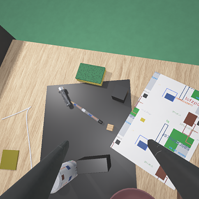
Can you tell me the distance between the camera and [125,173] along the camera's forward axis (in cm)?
41.2

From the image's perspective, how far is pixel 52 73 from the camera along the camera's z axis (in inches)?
21.91

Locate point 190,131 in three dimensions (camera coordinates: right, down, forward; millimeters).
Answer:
(273, 94, 411)

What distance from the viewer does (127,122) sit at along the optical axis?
0.45 meters

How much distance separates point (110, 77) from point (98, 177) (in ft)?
1.09

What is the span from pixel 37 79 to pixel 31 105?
0.11 meters

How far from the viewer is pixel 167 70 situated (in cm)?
47.6

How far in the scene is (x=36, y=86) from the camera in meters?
0.56

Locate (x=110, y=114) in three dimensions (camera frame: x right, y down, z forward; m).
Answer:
(0.037, 0.050, 0.468)

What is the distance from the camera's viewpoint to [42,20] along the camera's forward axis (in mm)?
1748

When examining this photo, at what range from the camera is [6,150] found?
500 millimetres

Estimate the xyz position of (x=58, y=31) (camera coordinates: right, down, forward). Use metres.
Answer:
(-0.476, -0.793, 1.652)

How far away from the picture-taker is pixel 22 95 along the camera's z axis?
1.820 ft

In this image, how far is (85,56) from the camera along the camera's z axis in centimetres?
55.0
